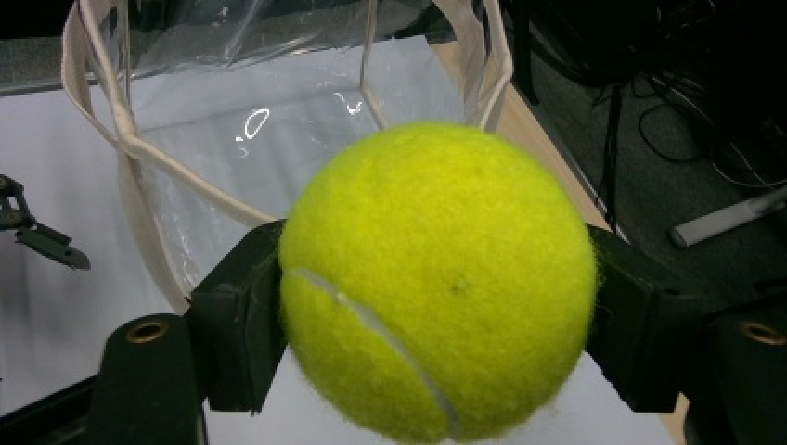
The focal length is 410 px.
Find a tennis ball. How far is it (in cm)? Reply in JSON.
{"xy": [438, 260], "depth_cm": 6.6}
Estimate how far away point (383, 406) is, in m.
0.07
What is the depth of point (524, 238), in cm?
6.9
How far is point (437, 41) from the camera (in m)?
0.53
